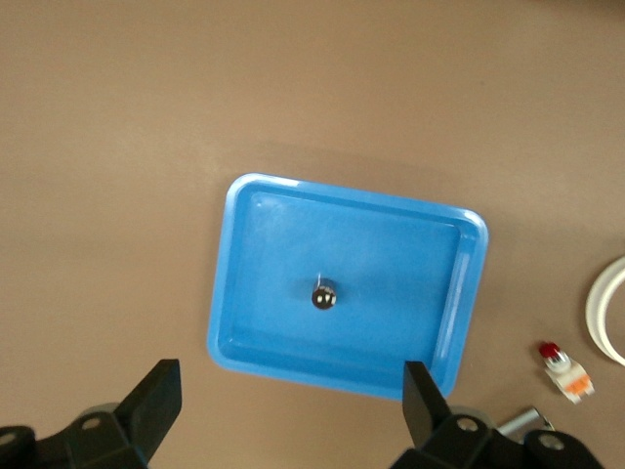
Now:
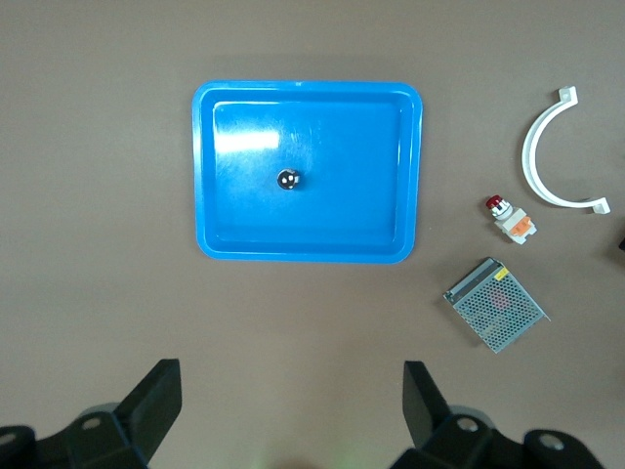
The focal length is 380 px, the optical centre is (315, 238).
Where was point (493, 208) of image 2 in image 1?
[548, 358]
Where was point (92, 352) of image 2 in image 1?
hidden
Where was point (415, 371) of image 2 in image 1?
on the gripper
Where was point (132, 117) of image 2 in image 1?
[155, 194]
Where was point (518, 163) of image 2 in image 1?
[581, 310]
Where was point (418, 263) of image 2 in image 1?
[453, 401]
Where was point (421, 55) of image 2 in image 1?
[492, 177]
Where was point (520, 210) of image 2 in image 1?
[579, 366]
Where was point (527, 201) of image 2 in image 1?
[587, 354]
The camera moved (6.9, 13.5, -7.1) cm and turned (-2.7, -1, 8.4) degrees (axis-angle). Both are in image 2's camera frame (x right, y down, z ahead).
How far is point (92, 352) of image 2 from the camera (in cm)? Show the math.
Same point in image 1: hidden, so can't triangulate
Estimated depth ≈ 65.1 cm
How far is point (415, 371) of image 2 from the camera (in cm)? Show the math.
Same point in image 1: it moves with the camera, so can't triangulate
Estimated depth ≈ 13.8 cm
